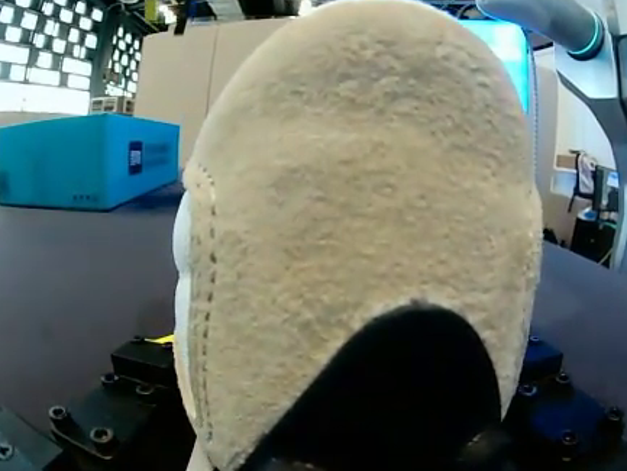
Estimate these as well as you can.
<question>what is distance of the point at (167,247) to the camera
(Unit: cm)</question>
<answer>27.9 cm, roughly.</answer>
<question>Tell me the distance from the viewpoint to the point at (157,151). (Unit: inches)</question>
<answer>Around 21.6 in.</answer>
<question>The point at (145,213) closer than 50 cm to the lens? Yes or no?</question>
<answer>yes</answer>
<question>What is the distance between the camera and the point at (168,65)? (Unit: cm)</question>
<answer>The depth is 217.0 cm.</answer>
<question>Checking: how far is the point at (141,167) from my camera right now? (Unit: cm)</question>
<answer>Around 48.0 cm.</answer>
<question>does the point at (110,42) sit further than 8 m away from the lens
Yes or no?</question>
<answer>no</answer>
